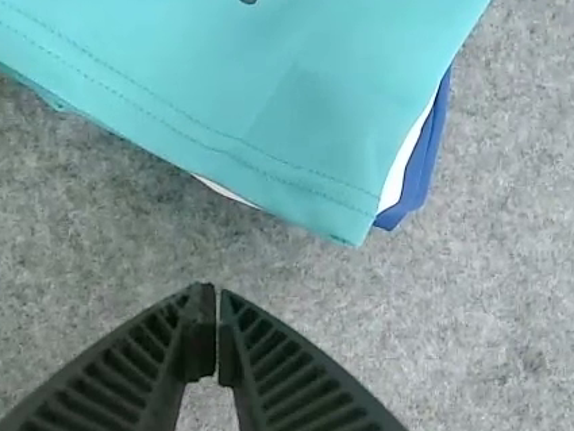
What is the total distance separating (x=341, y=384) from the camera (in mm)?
103

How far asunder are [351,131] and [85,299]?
121 millimetres

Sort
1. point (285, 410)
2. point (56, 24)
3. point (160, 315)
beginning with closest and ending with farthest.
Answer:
point (285, 410) → point (160, 315) → point (56, 24)

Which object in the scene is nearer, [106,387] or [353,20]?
[106,387]

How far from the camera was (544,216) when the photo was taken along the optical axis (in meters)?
0.312

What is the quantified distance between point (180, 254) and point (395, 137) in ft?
0.329

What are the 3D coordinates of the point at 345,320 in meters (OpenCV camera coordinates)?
(0.026, 0.047, 0.273)

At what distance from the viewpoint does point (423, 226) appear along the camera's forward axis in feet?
0.945

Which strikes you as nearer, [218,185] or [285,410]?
[285,410]

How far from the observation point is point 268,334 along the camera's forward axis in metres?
0.117

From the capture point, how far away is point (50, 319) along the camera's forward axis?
231mm

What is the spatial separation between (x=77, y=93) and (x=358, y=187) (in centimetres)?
9.5

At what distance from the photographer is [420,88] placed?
207 millimetres

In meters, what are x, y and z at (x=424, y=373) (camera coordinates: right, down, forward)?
(0.063, 0.073, 0.286)

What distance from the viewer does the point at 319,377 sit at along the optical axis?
0.351 feet

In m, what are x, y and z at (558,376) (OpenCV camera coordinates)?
(0.134, 0.080, 0.312)

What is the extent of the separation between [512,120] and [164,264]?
184 millimetres

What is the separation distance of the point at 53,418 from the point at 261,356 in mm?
39

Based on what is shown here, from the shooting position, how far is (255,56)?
0.202 m

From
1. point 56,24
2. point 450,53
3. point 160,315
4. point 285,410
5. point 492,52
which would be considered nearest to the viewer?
point 285,410

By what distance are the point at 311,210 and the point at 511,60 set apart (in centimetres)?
16.6

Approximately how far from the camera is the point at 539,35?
31.3 centimetres

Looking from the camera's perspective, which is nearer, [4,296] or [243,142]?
[243,142]
